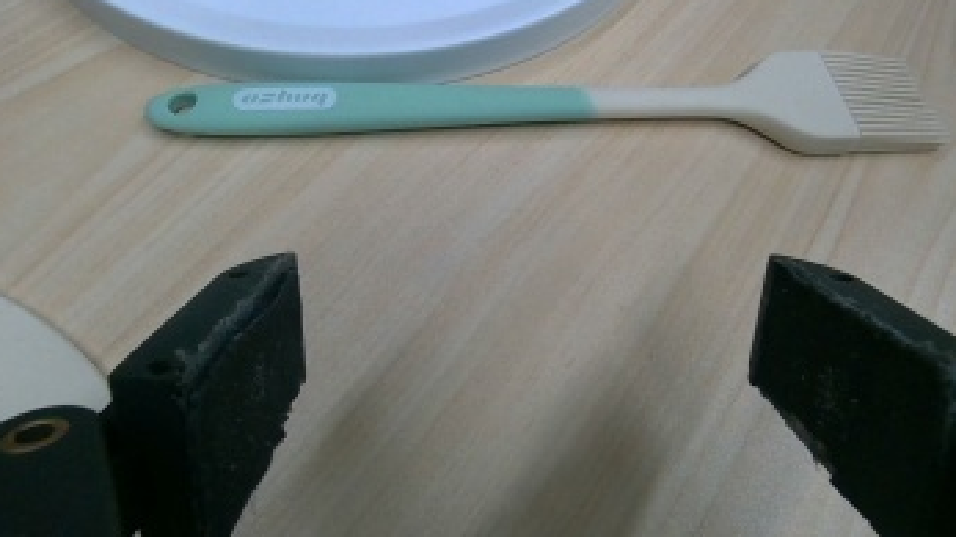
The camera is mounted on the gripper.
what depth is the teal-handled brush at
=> The range from the camera to the teal-handled brush is 6.1 in.
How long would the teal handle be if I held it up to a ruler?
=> The actual length of the teal handle is close to 4.3 in.
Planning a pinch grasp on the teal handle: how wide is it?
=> The width of the teal handle is 0.5 in.
